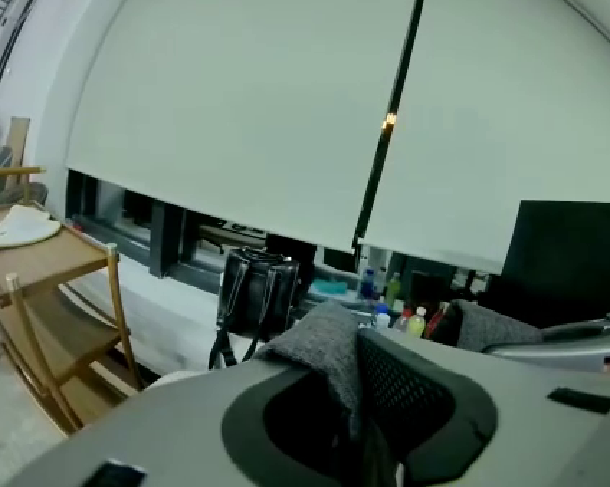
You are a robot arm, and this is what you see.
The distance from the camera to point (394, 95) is 57.9 centimeters.
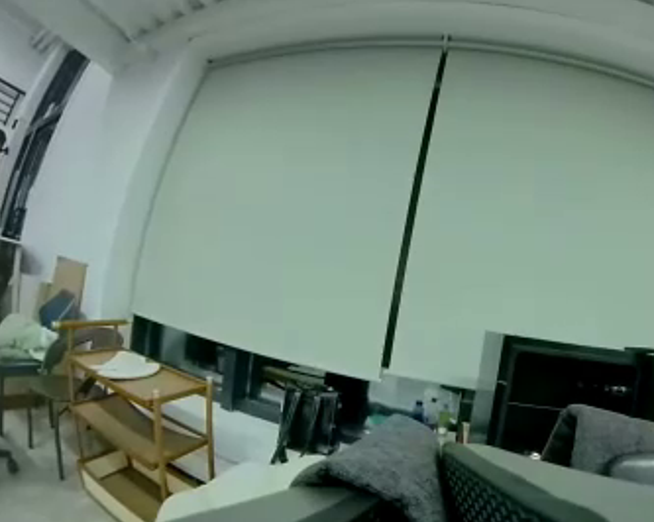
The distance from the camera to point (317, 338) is 132.3 centimeters.
